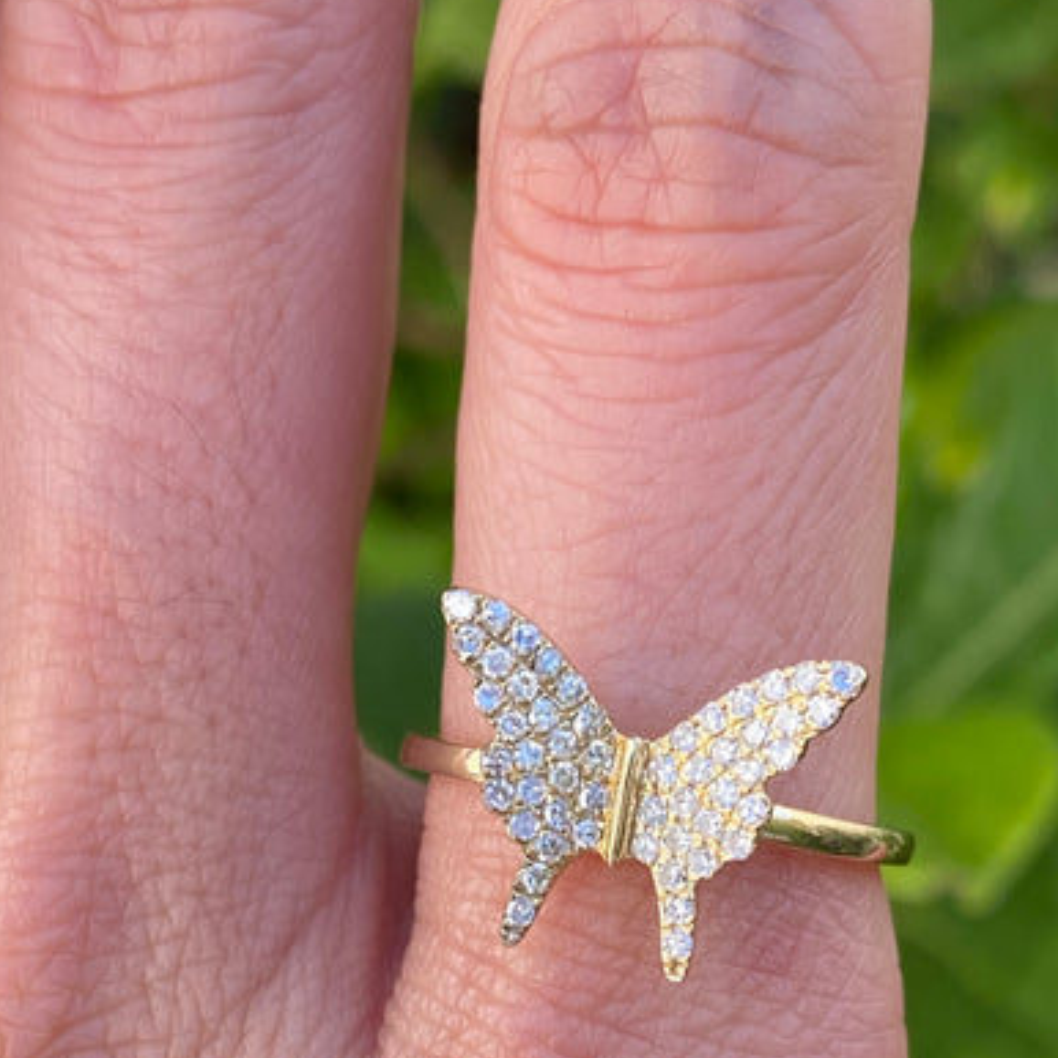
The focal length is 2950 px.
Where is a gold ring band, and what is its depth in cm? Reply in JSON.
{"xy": [768, 829], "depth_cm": 11.3}
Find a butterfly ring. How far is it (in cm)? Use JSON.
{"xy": [637, 777], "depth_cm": 11.3}
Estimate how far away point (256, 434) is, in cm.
12.1
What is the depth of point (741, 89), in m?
0.115
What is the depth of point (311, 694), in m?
0.123
